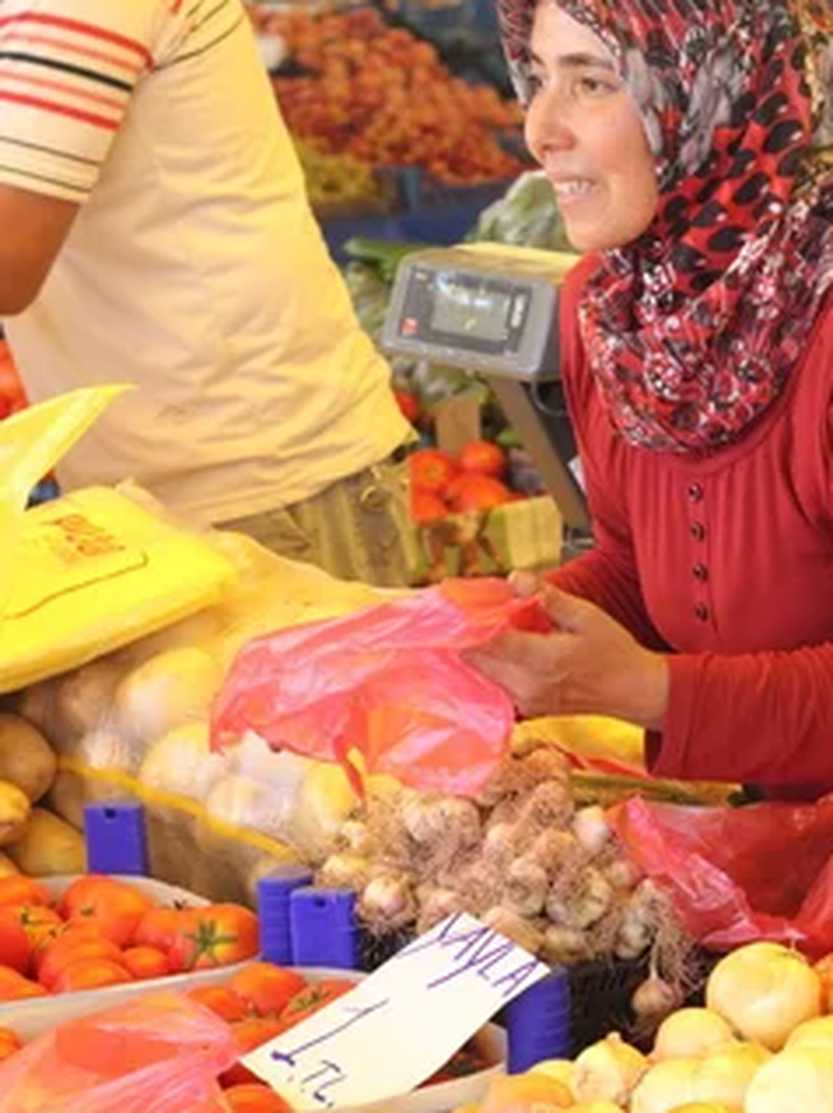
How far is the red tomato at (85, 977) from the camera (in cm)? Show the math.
Opposite edges: (50, 988), (130, 978)
Actual span ≈ 7.4 cm
Span in the image = √((130 - 50)² + (988 - 978)²) = 81 px
Focal length ≈ 2780 px
Distance = focal length × actual span / span in the image = 2780 × 7.4 / 81 = 254.0 cm
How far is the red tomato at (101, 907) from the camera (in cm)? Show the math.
Opposite edges: (64, 890), (143, 921)
Actual span ≈ 8.2 cm
Span in the image = √((143 - 64)² + (921 - 890)²) = 85 px
Distance = focal length × actual span / span in the image = 2780 × 8.2 / 85 = 268.2 cm
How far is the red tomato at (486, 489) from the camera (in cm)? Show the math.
Opposite edges: (448, 493), (514, 494)
Actual span ≈ 11.6 cm
Span in the image = √((514 - 448)² + (494 - 493)²) = 66 px
Distance = focal length × actual span / span in the image = 2780 × 11.6 / 66 = 488.6 cm
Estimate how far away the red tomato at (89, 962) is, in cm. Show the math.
Opposite edges: (37, 979), (128, 970)
Actual span ≈ 8.6 cm
Span in the image = √((128 - 37)² + (979 - 970)²) = 91 px
Distance = focal length × actual span / span in the image = 2780 × 8.6 / 91 = 262.7 cm
